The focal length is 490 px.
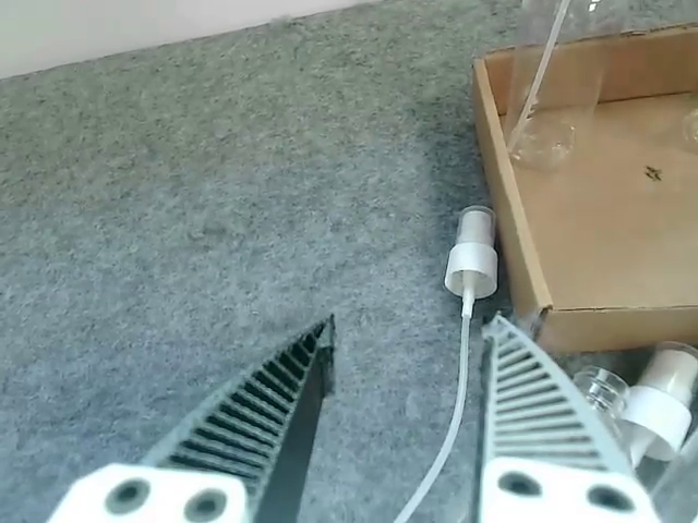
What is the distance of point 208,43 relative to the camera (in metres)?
0.378

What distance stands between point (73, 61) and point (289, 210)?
25.8 cm

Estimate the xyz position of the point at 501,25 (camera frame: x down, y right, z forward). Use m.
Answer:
(-0.159, 0.104, 0.335)

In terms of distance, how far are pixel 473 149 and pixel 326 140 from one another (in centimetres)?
8.8

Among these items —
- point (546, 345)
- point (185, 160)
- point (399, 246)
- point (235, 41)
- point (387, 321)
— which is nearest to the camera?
point (546, 345)

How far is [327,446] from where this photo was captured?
0.665 ft

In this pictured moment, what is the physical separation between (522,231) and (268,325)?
0.404 ft

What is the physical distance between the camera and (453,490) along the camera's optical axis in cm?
18.7

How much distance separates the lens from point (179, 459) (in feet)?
0.279

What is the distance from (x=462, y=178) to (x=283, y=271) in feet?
0.360

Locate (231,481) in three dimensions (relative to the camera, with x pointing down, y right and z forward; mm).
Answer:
(35, -18, 78)

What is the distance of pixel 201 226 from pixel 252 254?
0.130 feet

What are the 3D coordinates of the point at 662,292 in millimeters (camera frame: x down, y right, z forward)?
(14, 137, 215)

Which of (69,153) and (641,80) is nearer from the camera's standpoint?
(641,80)

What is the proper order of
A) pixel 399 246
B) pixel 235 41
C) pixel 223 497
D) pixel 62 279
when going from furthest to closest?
pixel 235 41 → pixel 62 279 → pixel 399 246 → pixel 223 497

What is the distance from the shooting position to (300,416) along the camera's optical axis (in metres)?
0.104

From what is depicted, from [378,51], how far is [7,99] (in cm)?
28.7

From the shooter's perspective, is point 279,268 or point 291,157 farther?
point 291,157

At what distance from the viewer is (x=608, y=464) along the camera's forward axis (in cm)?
7.9

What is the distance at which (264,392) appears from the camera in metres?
0.103

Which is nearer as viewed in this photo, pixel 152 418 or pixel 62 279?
pixel 152 418

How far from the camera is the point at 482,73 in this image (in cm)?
25.3

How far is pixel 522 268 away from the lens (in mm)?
192
